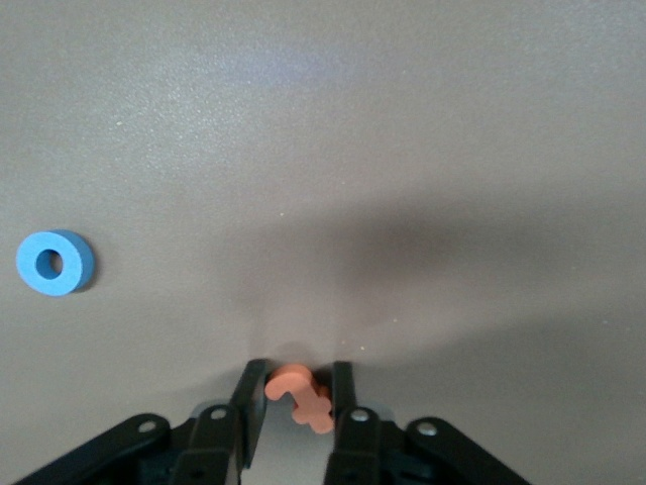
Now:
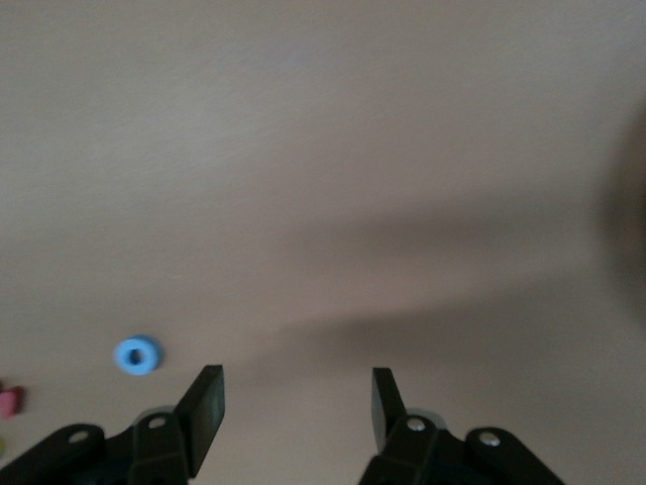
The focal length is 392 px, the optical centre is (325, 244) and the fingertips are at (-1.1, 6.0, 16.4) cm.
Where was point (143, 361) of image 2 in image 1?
[60, 273]
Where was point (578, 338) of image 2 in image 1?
out of view
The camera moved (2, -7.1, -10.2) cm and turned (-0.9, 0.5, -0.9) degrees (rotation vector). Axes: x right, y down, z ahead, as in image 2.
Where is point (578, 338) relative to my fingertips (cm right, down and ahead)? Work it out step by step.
Same point in image 1: out of view, so can't triangulate
Depth by eye ≈ 23.9 cm
Right of the camera ≈ 15.6 cm
Down from the camera ≈ 5.9 cm
Offset = (right, down, depth) − fingertips = (15.6, 5.9, 23.9) − (-1.1, 6.0, 16.4) = (16.7, -0.1, 7.5) cm
If I closed now, would that point be between the fingertips? no
